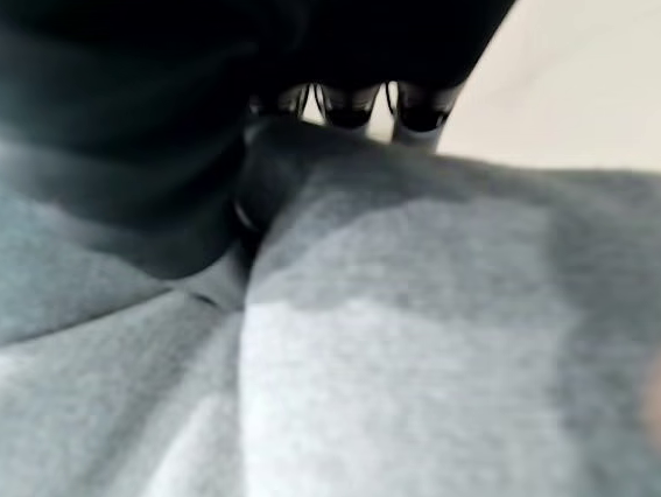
What is the distance between the camera and the spot at (x=546, y=278)?
Answer:
That's 5.8 cm.
If you stretched a string from the spot at (x=156, y=494) straight to the spot at (x=178, y=330), how long would it be?
Answer:
They're about 3.2 cm apart.
Depth of the spot at (x=178, y=330) from the viewer?
Answer:
About 8.4 cm.
distance from camera to the spot at (x=357, y=397)?
Answer:
About 5.5 cm.
depth from camera for the spot at (x=156, y=494)
Answer:
Looks like 6.6 cm.
How much distance separates the camera from the spot at (x=258, y=263)?
Answer:
7.9 cm from the camera.
Quick check: how far is the spot at (x=546, y=278) from the spot at (x=316, y=309)?
Answer:
Best guess: 3.7 cm.
